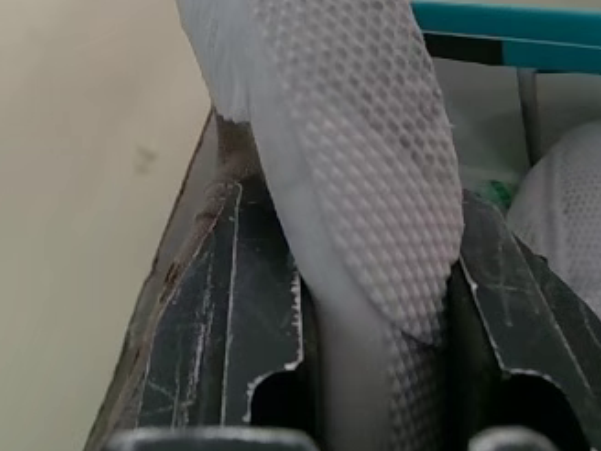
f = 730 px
[request] For this image, determine the depth of the surface at (339,312). Use mm.
[reply] About 65 mm.
[request] In this picture, how far from the camera is the surface at (393,178) (mm)?
[reply] Roughly 66 mm.
[request] Distance between the surface at (592,351) and the surface at (316,125) please
Use mm.
[reply] Around 31 mm, point to point.
[request] Depth estimate for the surface at (484,319), please. Use mm.
[reply] The surface at (484,319) sits about 62 mm away.
[request] I'd like to know the distance between the surface at (347,308) and the surface at (484,319). Use mm.
[reply] Straight line: 12 mm.
[request] Depth estimate for the surface at (316,125), please. Use mm.
[reply] Close to 65 mm.
[request] Find the distance between the surface at (592,351) and the camera. Use mm.
[reply] The depth is 63 mm.
[request] Estimate the distance between the camera and the surface at (347,308). Use mm.
[reply] 65 mm, roughly.
